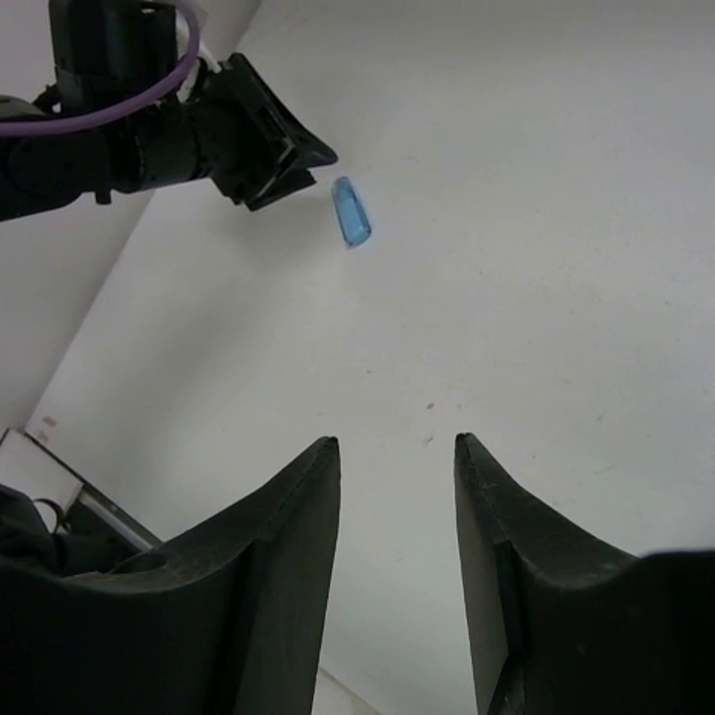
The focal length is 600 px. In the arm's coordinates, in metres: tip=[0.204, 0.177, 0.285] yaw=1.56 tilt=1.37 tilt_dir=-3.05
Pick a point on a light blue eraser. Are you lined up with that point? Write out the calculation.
Light blue eraser: at (356, 228)
Going straight down, the gripper lands at: (623, 577)
Offset right in the image ~ -0.183 m
Offset up in the image ~ 0.317 m
Image right, in the arm's axes = (cos(yaw), sin(yaw)) = (cos(1.56), sin(1.56)) = (0.011, 1.000)
Image up, in the arm's axes = (-sin(yaw), cos(yaw)) = (-1.000, 0.011)
Move = offset right * image right + offset up * image up = -0.183 * (0.011, 1.000) + 0.317 * (-1.000, 0.011) = (-0.319, -0.180) m
New position = tip + move = (0.204, 0.177) + (-0.319, -0.180) = (-0.115, -0.003) m
Length of the move = sqrt((-0.319)**2 + (-0.180)**2) = 0.366 m
Lined up (within 0.02 m)? 0.366 >= 0.02, so no
